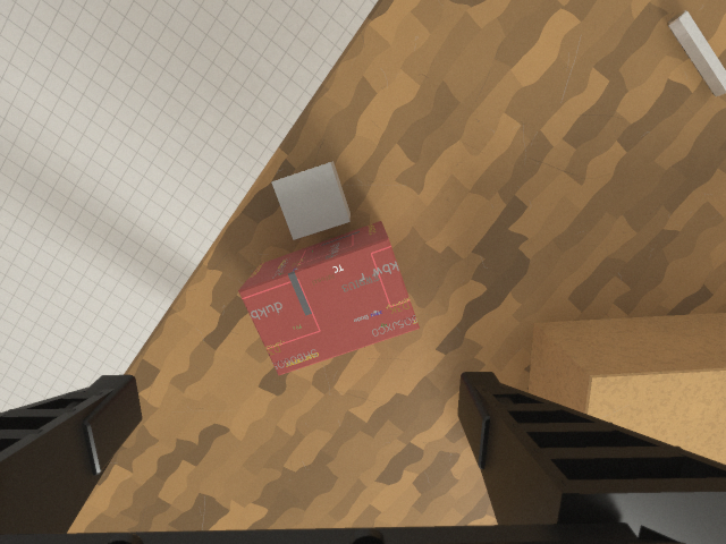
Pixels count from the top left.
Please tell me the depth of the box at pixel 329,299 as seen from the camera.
about 6.9 inches

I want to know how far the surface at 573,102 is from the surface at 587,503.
about 7.6 inches

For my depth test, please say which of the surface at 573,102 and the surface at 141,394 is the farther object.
the surface at 141,394

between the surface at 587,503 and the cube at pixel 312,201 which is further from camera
the cube at pixel 312,201

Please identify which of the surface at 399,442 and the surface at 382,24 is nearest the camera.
the surface at 382,24

